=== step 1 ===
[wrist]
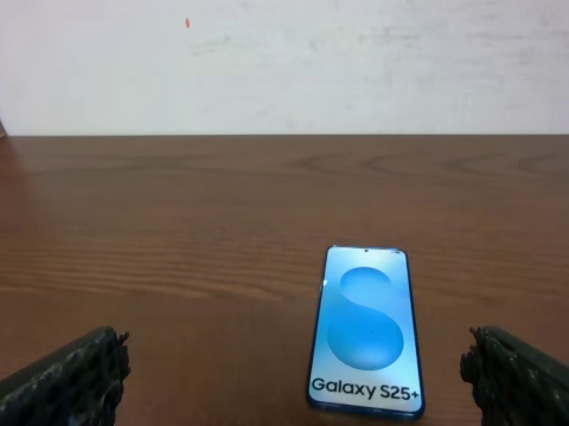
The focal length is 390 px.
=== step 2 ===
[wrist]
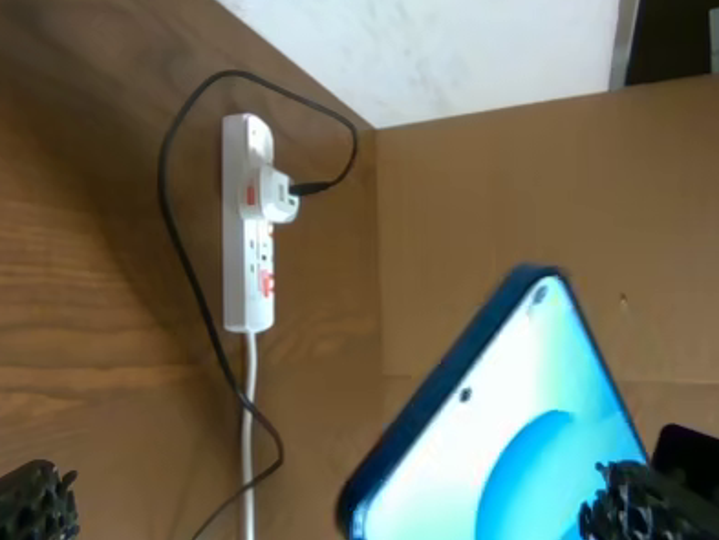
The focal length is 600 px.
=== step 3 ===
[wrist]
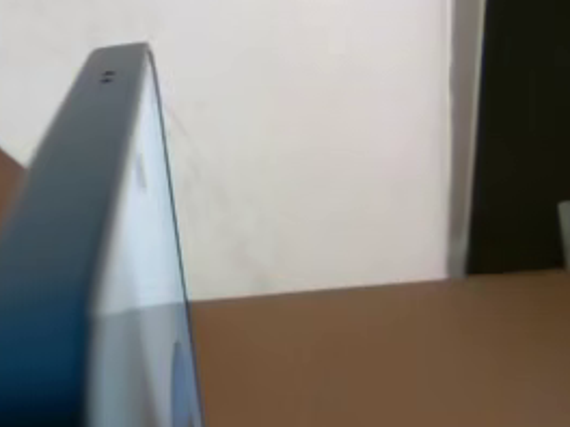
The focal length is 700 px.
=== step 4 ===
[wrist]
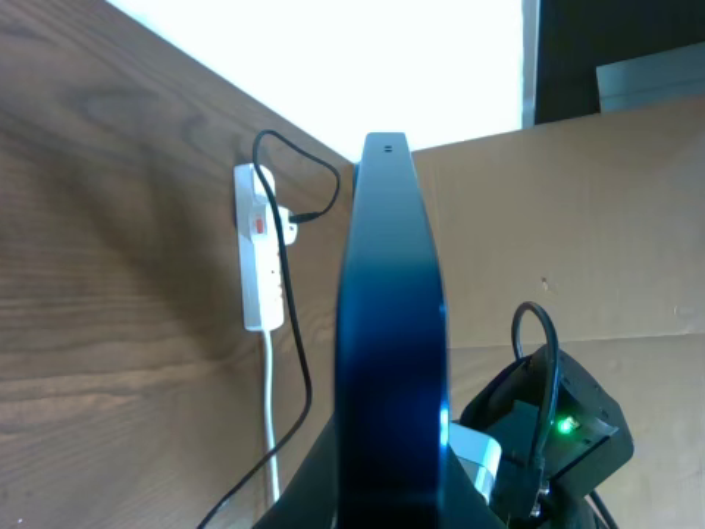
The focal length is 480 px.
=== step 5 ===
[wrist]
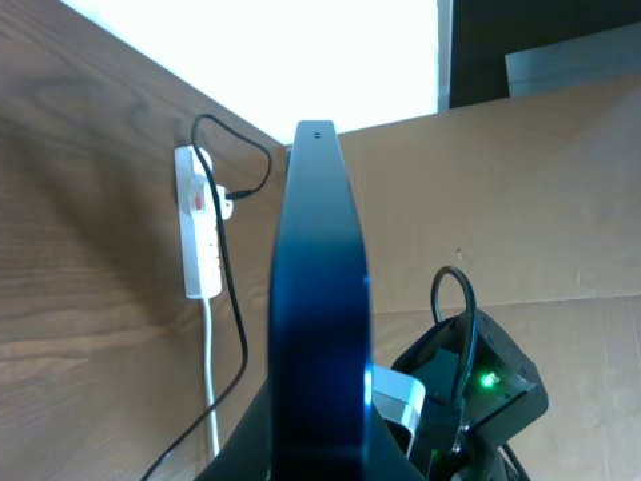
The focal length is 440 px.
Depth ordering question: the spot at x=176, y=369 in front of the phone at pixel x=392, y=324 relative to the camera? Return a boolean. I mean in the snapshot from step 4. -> false
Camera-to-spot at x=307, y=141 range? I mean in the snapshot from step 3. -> roughly 23.6 inches
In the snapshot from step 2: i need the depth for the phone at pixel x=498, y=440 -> roughly 5.3 inches
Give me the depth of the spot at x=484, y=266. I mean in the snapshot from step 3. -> roughly 37.4 inches
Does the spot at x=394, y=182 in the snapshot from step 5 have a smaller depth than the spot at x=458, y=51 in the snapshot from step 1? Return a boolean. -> false
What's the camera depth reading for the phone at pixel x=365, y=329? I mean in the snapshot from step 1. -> roughly 11.2 inches
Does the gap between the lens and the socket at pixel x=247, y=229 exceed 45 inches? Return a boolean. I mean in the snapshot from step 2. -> false
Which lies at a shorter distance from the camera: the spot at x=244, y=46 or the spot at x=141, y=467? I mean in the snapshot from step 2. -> the spot at x=141, y=467
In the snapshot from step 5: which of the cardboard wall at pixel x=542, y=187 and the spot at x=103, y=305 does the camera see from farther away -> the cardboard wall at pixel x=542, y=187
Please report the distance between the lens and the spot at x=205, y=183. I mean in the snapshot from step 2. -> roughly 21.0 inches
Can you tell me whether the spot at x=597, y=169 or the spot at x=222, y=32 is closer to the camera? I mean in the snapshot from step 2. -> the spot at x=222, y=32
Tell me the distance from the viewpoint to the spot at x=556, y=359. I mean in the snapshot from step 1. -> roughly 10.4 inches
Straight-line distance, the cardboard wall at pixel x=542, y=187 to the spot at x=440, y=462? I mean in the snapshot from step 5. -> roughly 28.7 inches
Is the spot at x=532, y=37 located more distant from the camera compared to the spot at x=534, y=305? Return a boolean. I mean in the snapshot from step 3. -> false
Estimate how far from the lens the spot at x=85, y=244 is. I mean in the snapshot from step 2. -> roughly 15.4 inches
